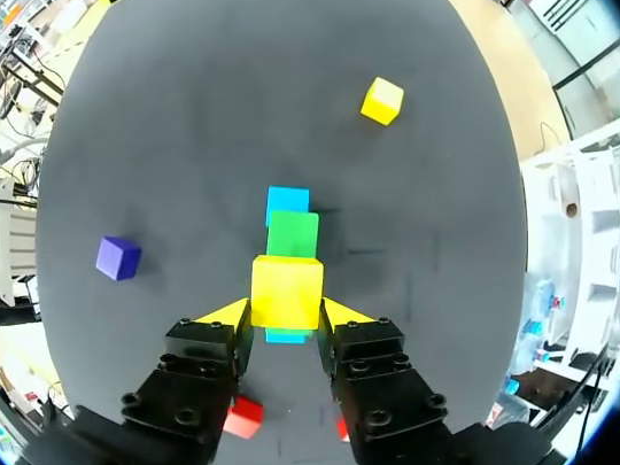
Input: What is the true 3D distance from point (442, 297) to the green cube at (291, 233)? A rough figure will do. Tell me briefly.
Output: Looks like 18 centimeters.
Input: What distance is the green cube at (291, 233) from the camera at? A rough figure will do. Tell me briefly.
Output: About 14 centimeters from the camera.
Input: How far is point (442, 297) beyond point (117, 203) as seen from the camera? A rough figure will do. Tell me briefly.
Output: Just about 4 centimeters.
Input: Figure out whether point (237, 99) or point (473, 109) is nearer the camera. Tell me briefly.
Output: The closer one is point (237, 99).
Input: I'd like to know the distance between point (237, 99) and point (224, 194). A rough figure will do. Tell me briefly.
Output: Around 10 centimeters.
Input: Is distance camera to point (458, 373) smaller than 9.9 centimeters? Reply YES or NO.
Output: NO
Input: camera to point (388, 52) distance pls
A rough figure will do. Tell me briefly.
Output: I'd estimate 22 centimeters.
